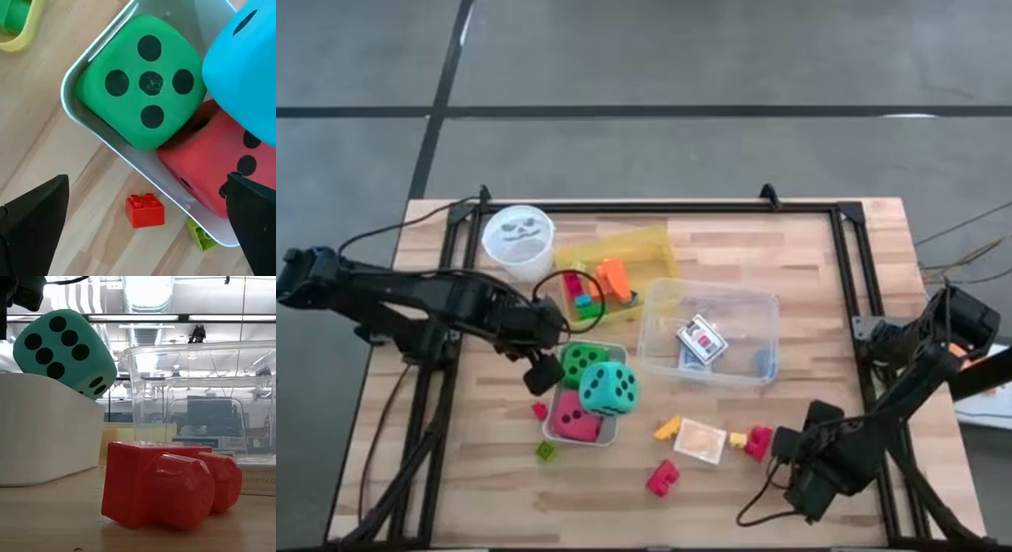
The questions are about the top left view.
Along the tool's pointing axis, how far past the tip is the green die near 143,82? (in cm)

Around 7.7cm

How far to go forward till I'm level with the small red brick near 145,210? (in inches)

Around 4.1in

